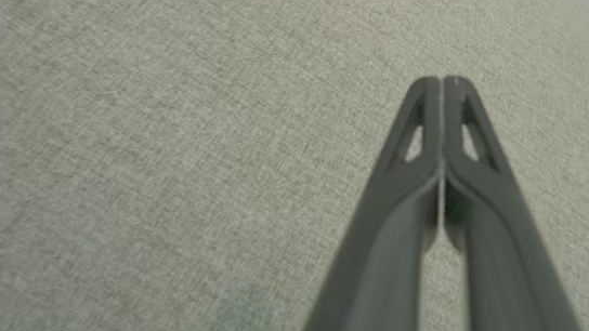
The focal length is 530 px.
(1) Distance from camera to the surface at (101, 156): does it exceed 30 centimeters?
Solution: no
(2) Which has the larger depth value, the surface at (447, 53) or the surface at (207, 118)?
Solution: the surface at (447, 53)
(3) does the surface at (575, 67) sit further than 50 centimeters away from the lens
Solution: no
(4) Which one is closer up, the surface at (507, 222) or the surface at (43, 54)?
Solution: the surface at (507, 222)
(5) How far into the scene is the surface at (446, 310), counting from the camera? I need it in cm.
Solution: around 19.4 centimeters
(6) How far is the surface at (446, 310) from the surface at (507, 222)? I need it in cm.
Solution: around 13.6 centimeters
